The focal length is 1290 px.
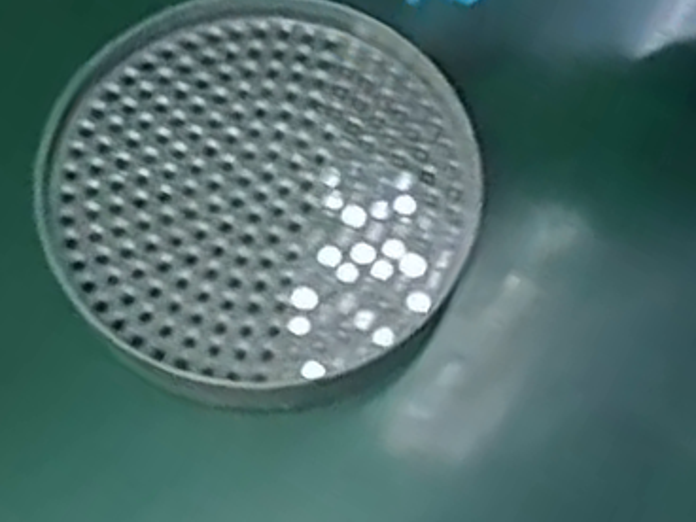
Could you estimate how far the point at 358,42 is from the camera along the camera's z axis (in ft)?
1.195

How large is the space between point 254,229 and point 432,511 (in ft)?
0.286

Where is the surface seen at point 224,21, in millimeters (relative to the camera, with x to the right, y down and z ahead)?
(-35, -68, 366)

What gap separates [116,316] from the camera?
330 millimetres

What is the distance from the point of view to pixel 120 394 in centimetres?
35.2

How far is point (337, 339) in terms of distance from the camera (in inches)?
12.95

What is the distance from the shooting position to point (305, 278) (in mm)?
336

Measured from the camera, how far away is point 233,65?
0.361 m

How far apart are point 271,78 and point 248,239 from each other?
0.050 metres

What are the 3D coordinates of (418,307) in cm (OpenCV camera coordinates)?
(1.8, 1.2, 33.3)

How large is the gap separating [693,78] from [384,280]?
0.484 feet

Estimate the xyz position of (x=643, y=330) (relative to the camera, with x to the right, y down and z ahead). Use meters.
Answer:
(0.079, 0.018, 0.343)

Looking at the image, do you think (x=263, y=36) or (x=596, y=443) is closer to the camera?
(x=596, y=443)

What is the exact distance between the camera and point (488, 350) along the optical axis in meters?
0.335

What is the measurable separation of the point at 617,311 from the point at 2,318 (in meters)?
0.173

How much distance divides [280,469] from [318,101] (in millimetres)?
103

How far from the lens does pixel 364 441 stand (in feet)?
1.066

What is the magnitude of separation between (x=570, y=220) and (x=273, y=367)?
93 mm

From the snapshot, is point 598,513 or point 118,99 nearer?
point 598,513

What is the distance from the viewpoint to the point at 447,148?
35.2 cm

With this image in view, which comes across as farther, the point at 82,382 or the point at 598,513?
the point at 82,382
